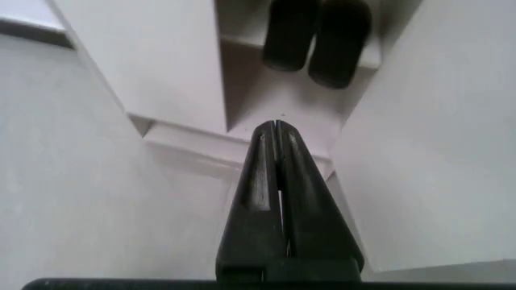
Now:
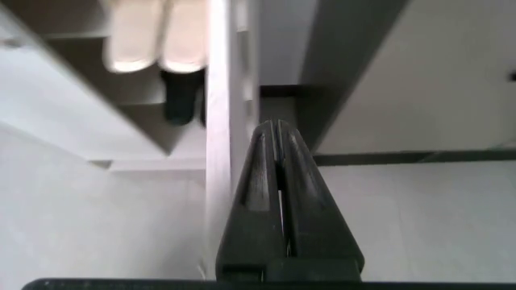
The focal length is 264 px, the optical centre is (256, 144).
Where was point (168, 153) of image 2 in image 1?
[229, 126]
